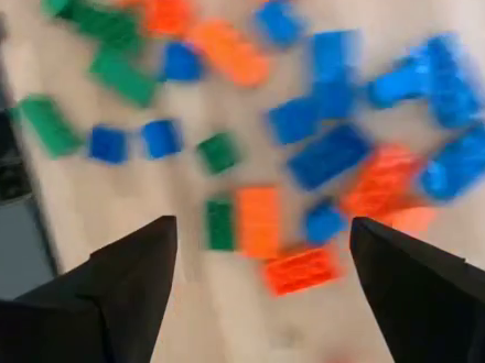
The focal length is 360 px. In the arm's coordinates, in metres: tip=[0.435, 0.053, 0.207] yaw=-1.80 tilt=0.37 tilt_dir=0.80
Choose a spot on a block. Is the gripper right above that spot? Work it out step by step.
Block: at (333, 154)
Going straight down, the gripper lands at: (324, 152)
Gap right in the picture ~ 0.007 m
Gap up in the picture ~ 0.000 m
Picture right, in the arm's axes = (cos(yaw), sin(yaw)) = (cos(-1.80), sin(-1.80)) = (-0.227, -0.974)
Picture up, in the arm's axes = (-sin(yaw), cos(yaw)) = (0.974, -0.227)
Move = gap right * picture right + gap up * picture up = 0.007 * (-0.227, -0.974) + 0.000 * (0.974, -0.227) = (-0.002, -0.007) m
Target = tip + move = (0.435, 0.053) + (-0.002, -0.007) = (0.433, 0.046) m
Distance to move = sqrt((-0.002)**2 + (-0.007)**2) = 0.007 m
Lined up (within 0.02 m)? 0.007 < 0.02, so yes
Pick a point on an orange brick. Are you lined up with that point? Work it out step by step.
Orange brick: at (257, 198)
Going straight down, the gripper lands at: (324, 152)
Gap right in the picture ~ -0.055 m
Gap up in the picture ~ -0.043 m
Picture right, in the arm's axes = (cos(yaw), sin(yaw)) = (cos(-1.80), sin(-1.80)) = (-0.227, -0.974)
Picture up, in the arm's axes = (-sin(yaw), cos(yaw)) = (0.974, -0.227)
Move = gap right * picture right + gap up * picture up = -0.055 * (-0.227, -0.974) + (-0.043) * (0.974, -0.227) = (-0.029, 0.063) m
Target = tip + move = (0.435, 0.053) + (-0.029, 0.063) = (0.406, 0.116) m
Distance to move = sqrt((-0.029)**2 + 0.063**2) = 0.069 m
Lined up (within 0.02 m)? 0.069 >= 0.02, so no
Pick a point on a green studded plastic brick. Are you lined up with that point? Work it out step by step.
Green studded plastic brick: at (39, 109)
Going straight down, the gripper lands at: (324, 152)
Gap right in the picture ~ -0.273 m
Gap up in the picture ~ 0.034 m
Picture right, in the arm's axes = (cos(yaw), sin(yaw)) = (cos(-1.80), sin(-1.80)) = (-0.227, -0.974)
Picture up, in the arm's axes = (-sin(yaw), cos(yaw)) = (0.974, -0.227)
Move = gap right * picture right + gap up * picture up = -0.273 * (-0.227, -0.974) + 0.034 * (0.974, -0.227) = (0.095, 0.258) m
Target = tip + move = (0.435, 0.053) + (0.095, 0.258) = (0.530, 0.311) m
Distance to move = sqrt(0.095**2 + 0.258**2) = 0.275 m
Lined up (within 0.02 m)? 0.275 >= 0.02, so no
